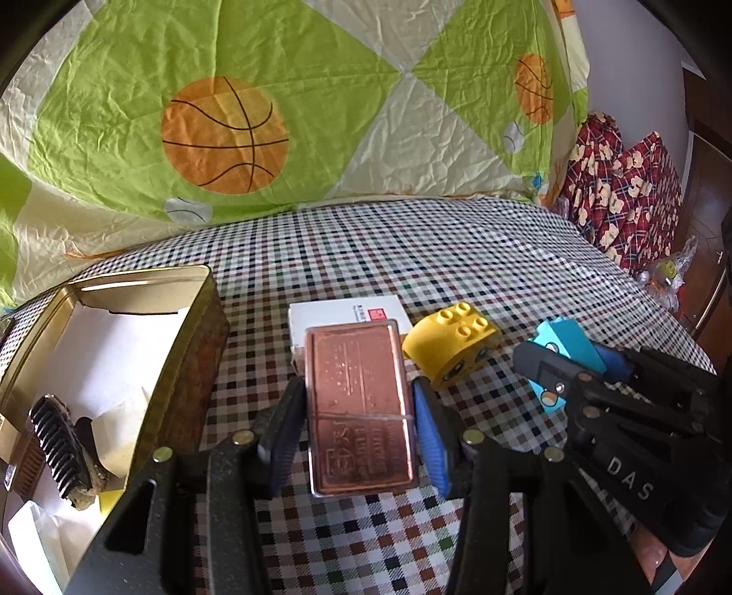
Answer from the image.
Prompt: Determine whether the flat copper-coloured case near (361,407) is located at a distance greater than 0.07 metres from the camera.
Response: Yes

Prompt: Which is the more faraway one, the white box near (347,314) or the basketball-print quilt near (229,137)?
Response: The basketball-print quilt

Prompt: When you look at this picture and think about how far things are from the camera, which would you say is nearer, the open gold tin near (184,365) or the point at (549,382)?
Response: The point at (549,382)

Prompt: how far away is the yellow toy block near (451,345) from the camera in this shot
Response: ~14.6 centimetres

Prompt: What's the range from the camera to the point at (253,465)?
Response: ~6.8 centimetres

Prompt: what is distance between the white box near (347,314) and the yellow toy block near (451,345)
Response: ~6.8 centimetres

